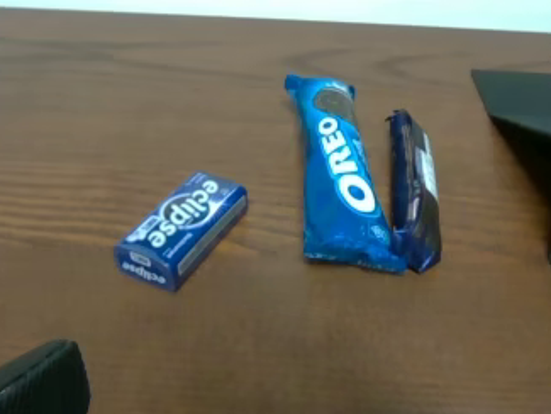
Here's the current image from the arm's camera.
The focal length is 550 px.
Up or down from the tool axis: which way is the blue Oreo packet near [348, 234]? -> Down.
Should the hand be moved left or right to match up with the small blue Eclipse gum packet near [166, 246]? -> Left.
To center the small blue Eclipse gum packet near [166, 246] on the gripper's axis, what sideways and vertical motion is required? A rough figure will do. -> 9cm to the left; 9cm down.
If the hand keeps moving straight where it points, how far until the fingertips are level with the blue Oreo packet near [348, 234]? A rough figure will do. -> Approx. 19cm.
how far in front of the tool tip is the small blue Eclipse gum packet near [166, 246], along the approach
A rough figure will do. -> Approx. 18cm.
